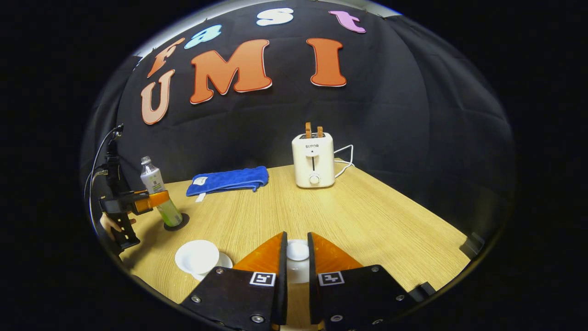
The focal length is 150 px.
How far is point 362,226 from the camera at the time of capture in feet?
0.83

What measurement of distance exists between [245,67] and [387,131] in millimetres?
716

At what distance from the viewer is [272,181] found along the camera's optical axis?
0.58m

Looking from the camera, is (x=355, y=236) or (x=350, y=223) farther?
(x=350, y=223)

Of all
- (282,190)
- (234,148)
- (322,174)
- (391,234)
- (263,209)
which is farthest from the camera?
(234,148)

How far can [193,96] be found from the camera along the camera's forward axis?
48.5cm

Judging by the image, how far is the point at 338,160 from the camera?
2.311 feet

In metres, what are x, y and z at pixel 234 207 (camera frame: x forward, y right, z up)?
(0.406, -0.180, -0.128)

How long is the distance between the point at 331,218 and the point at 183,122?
743mm

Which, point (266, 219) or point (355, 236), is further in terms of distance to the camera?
point (266, 219)

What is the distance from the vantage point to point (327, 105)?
59.9 cm

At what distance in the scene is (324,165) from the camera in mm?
434

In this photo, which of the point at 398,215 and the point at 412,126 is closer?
the point at 398,215

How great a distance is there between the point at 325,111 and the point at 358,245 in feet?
1.98

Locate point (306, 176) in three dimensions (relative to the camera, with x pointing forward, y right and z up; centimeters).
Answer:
(45.6, 3.8, -2.4)

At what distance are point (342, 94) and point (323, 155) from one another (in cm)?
39.7

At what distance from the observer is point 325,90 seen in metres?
0.56

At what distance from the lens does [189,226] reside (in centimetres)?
29.8

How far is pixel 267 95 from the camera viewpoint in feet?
1.83

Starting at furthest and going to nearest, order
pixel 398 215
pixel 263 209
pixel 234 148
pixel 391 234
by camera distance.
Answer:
pixel 234 148 > pixel 263 209 > pixel 398 215 > pixel 391 234

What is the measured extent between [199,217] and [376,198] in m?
0.50

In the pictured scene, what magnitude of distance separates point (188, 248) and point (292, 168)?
582 millimetres

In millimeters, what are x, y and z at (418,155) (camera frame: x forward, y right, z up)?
(464, 528, 69)
